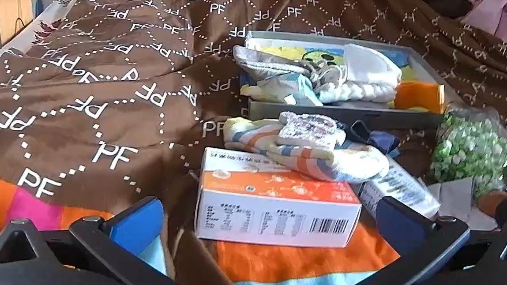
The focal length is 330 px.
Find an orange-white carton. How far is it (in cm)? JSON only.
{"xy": [275, 209], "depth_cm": 24.5}
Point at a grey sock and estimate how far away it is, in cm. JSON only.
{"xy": [270, 68], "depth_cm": 43.9}
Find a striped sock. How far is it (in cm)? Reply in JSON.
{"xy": [310, 156], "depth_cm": 28.1}
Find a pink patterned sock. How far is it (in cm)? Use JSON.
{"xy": [310, 127], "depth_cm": 33.9}
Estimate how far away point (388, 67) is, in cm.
45.9
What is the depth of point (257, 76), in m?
0.45
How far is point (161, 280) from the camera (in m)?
0.06
